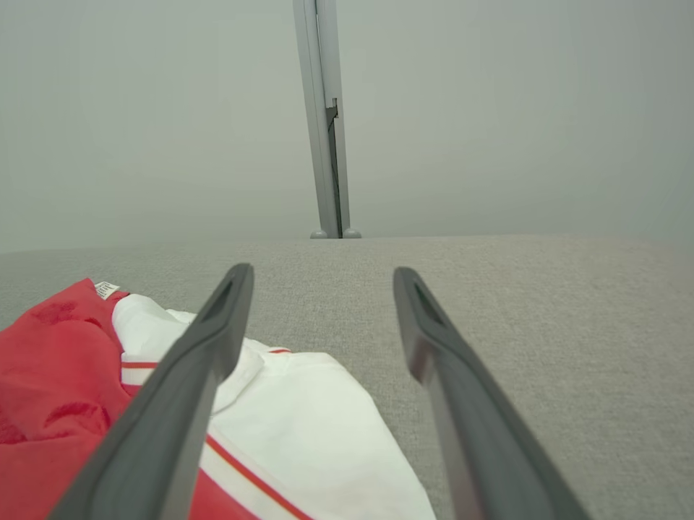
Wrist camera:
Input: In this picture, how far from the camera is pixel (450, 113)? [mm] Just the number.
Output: 612
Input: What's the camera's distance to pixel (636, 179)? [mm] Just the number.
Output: 628
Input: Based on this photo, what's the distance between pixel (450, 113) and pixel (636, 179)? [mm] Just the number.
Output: 346
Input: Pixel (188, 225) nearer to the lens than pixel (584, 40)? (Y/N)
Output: N
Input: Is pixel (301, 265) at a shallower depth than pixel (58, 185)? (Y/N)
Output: Y
